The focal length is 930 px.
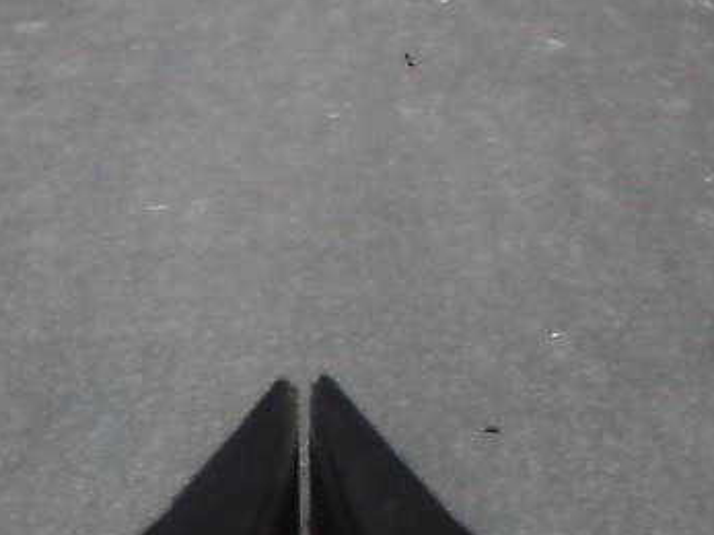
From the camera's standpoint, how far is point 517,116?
0.421m

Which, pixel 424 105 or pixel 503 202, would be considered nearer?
pixel 503 202

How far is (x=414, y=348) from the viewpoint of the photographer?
304 millimetres

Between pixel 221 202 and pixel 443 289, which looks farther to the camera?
pixel 221 202

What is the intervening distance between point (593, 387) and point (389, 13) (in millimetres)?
290

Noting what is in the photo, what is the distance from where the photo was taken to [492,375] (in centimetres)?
29.4

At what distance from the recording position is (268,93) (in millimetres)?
442

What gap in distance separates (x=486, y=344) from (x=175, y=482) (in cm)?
10.7

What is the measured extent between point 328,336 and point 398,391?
3.3 centimetres

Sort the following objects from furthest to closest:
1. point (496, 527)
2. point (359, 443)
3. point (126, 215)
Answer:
point (126, 215)
point (496, 527)
point (359, 443)

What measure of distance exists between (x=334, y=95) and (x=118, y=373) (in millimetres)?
195

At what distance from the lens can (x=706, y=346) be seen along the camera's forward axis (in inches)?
11.98

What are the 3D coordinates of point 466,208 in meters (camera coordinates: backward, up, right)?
(-0.364, 0.023, 0.042)

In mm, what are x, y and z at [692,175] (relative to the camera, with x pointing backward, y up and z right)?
(-381, 37, 134)

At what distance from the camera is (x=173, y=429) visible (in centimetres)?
27.8

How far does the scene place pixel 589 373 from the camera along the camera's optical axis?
11.62 inches

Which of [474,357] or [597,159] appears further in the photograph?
[597,159]

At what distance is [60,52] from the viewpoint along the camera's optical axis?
48.1 cm

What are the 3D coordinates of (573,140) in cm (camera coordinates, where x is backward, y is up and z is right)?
(-40.4, 5.5, 9.3)

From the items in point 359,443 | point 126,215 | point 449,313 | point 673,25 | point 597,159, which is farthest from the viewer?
point 673,25

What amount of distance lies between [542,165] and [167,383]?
0.184 metres

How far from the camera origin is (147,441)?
0.273 m

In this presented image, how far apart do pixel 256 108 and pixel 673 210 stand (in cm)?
18.8
